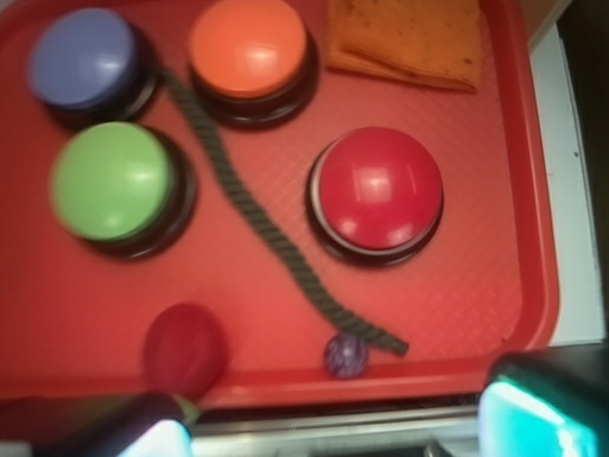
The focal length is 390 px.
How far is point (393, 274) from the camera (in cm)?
24.8
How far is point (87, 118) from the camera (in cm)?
24.1
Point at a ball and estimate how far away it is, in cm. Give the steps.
Pixel: (347, 356)
Edges: (324, 355), (368, 355)
Span in pixels = 368 - 324 = 44 px
True span: about 2.5 cm
Depth = focal length * true span / span in pixels = 390 * 2.5 / 44 = 22.2 cm
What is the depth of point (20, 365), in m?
0.236
